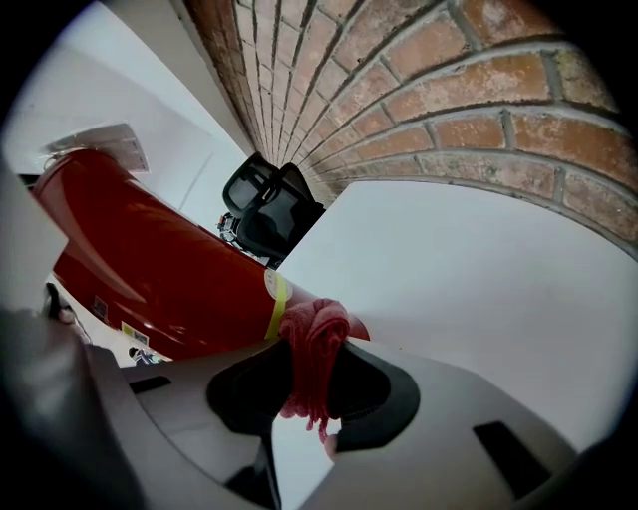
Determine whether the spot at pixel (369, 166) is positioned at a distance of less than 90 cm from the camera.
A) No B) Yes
B) Yes
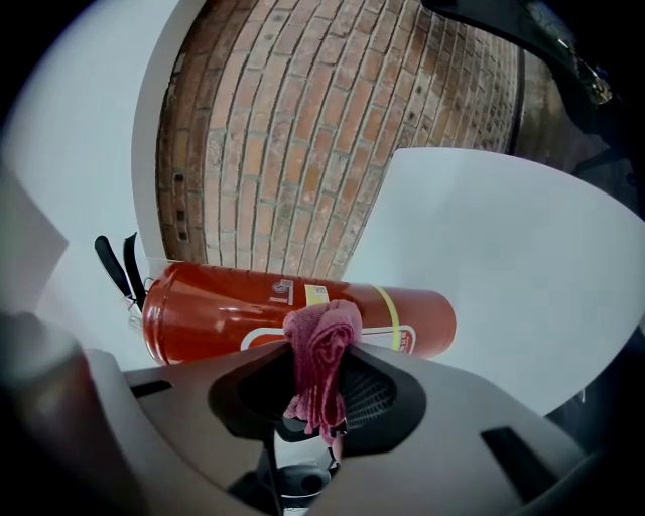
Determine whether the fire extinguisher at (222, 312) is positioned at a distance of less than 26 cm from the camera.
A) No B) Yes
B) Yes
